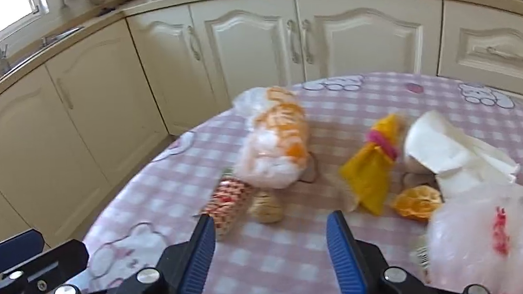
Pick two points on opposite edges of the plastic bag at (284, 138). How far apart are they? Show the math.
Real size ≈ 4.8 cm
Opposite edges: (246, 138), (308, 138)
Size in the image = 308 - 246 = 62 px
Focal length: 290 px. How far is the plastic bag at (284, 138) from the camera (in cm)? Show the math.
Distance from the camera = focal length · real size / size in the image = 290 · 4.8 / 62 = 22.5 cm
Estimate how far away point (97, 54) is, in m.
1.02
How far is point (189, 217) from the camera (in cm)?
23.0
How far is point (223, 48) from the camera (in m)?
0.98
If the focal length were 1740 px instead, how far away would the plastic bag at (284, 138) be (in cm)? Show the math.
Distance from the camera = focal length · real size / size in the image = 1740 · 4.8 / 62 = 134.7 cm
